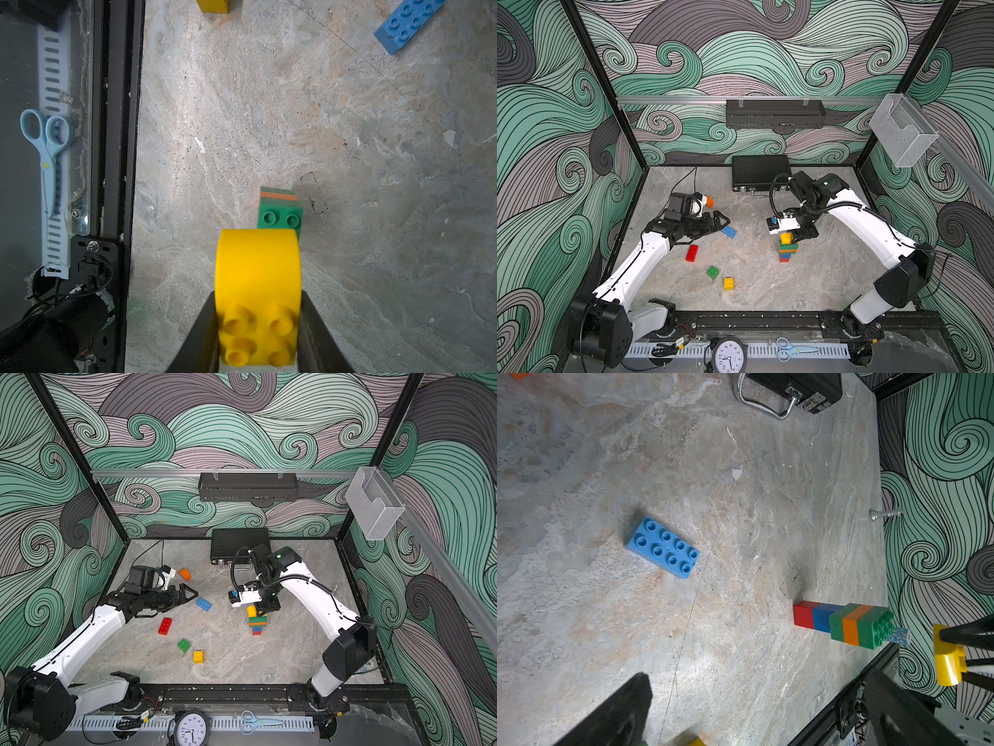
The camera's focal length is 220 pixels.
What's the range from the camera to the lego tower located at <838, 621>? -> 29.9 centimeters
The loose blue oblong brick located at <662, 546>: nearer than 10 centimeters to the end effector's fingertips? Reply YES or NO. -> NO
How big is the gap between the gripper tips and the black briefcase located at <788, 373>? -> 36.9 centimeters
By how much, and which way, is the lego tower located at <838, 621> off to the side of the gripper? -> 10.9 centimeters to the right
